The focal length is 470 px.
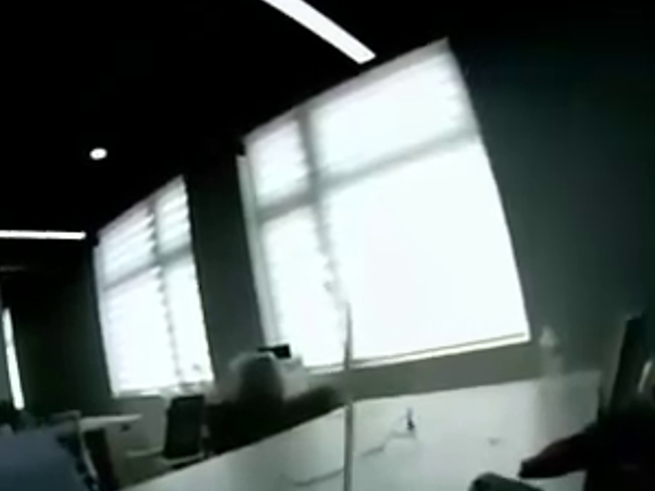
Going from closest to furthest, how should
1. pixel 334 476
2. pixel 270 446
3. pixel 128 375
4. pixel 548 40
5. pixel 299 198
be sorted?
pixel 334 476 → pixel 270 446 → pixel 548 40 → pixel 299 198 → pixel 128 375

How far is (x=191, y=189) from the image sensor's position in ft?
12.112

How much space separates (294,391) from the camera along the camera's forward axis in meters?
2.640

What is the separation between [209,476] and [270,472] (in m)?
0.202

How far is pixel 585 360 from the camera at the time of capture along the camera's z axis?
1.937m

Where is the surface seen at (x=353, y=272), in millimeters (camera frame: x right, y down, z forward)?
(161, 166, 2837)

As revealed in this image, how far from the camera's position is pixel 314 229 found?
3.036m

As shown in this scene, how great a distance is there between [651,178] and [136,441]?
13.143 ft

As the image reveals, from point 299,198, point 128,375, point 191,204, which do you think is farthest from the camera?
point 128,375

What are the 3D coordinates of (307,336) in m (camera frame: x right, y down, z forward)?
(-0.129, 0.593, 3.004)

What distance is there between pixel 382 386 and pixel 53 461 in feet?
7.631

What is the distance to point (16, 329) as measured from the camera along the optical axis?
5393 mm

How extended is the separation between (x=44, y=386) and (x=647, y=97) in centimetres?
686.4

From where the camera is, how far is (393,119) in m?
2.743

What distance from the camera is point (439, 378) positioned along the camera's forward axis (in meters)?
2.441

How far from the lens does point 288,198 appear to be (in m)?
3.187

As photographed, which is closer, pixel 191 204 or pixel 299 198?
pixel 299 198

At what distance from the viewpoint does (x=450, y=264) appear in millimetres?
2471

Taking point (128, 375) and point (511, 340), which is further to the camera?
point (128, 375)

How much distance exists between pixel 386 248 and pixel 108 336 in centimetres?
346.5

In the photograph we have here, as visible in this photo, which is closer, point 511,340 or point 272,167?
point 511,340

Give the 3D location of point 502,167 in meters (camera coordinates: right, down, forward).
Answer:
(0.903, -0.428, 2.287)

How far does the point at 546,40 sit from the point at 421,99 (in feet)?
2.709
